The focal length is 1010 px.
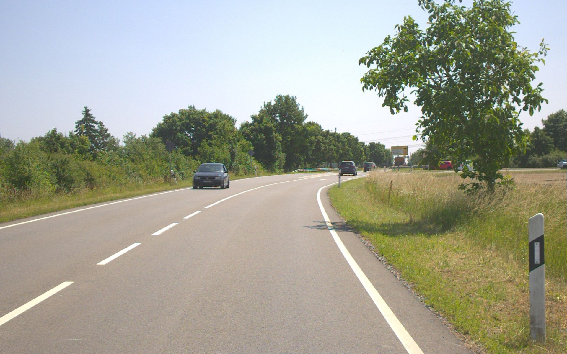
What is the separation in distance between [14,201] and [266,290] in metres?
21.0

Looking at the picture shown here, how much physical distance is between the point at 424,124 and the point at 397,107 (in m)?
1.01

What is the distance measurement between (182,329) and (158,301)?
189cm

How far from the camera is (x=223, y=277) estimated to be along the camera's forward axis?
13.1 m

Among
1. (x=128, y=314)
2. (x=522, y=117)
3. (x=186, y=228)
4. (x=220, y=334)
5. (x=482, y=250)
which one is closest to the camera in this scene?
(x=220, y=334)

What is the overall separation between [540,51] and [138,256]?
12.4 meters

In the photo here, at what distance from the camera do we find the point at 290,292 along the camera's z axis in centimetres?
1170

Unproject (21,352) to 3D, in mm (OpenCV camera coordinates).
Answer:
(-2042, 1400, 7930)

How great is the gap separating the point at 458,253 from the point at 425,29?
924 centimetres

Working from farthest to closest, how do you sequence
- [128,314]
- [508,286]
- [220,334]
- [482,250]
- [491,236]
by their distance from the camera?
[491,236]
[482,250]
[508,286]
[128,314]
[220,334]

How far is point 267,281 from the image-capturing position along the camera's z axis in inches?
501

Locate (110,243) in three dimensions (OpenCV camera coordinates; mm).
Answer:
(-3070, 1251, 18123)

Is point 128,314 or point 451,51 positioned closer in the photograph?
point 128,314

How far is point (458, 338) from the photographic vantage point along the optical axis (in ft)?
28.4

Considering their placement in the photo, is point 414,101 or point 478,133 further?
point 414,101

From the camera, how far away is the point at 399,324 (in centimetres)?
951

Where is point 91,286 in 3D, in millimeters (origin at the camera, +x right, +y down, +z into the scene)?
(-2276, 1348, 12133)

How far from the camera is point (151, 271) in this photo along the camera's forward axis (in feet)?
44.9

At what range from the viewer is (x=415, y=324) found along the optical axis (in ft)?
30.9

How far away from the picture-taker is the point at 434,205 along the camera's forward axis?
26.8 meters

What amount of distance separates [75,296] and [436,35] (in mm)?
14596

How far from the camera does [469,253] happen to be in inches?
687

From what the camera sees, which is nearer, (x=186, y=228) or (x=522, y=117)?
(x=186, y=228)
